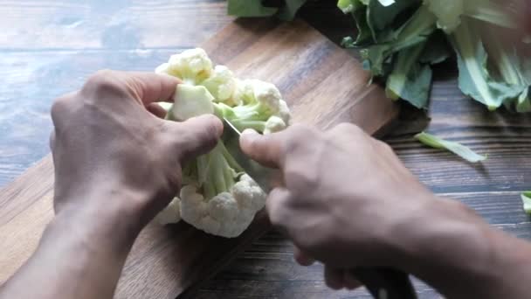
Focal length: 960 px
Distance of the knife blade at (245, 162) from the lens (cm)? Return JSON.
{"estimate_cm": 82.0}
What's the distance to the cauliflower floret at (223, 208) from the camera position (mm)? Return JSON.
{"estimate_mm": 809}
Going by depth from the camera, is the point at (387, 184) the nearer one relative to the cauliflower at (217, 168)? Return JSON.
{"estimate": true}
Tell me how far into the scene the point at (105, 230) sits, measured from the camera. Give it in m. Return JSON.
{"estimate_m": 0.719}
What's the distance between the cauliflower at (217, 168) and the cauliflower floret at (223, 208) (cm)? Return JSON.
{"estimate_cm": 3.9}
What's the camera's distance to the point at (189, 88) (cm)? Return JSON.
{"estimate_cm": 81.7}
